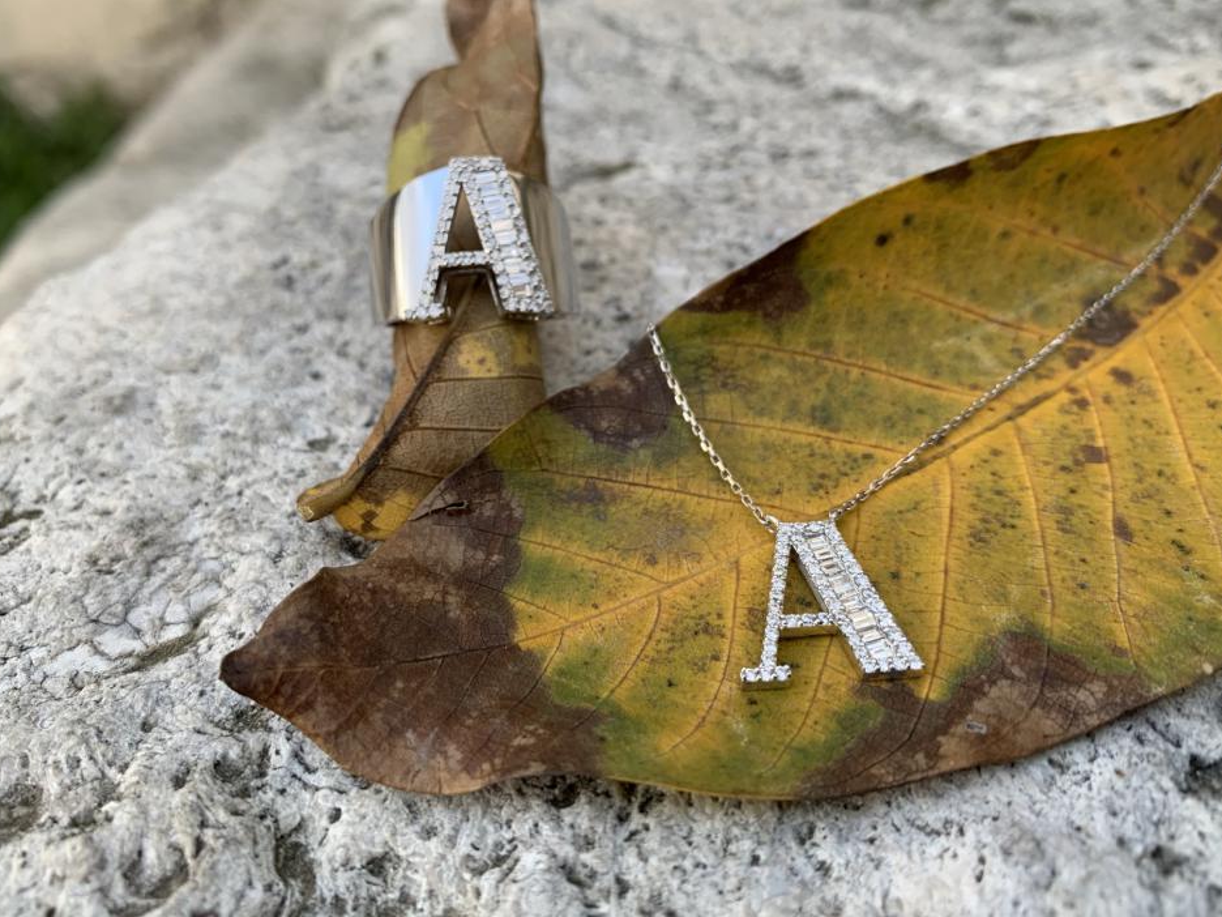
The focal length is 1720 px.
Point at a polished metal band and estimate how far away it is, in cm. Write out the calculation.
Position in the image: (494, 252)
Opposite edges: (372, 246), (569, 242)
Apparent size = sqrt((569 - 372)**2 + (246 - 242)**2) = 197 px
True size ~ 2.1 cm
Distance from the camera = focal length * true size / apparent size = 1720 * 2.1 / 197 = 18.3 cm
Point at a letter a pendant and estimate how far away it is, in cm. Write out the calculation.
Position in the image: (836, 608)
Opposite edges: (777, 525), (883, 677)
Apparent size = sqrt((883 - 777)**2 + (677 - 525)**2) = 185 px
True size ~ 1.7 cm
Distance from the camera = focal length * true size / apparent size = 1720 * 1.7 / 185 = 15.8 cm
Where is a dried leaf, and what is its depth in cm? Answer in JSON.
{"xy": [474, 340], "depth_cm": 17.6}
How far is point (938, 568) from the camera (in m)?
0.158
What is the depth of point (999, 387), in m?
0.168
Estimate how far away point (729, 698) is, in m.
0.150
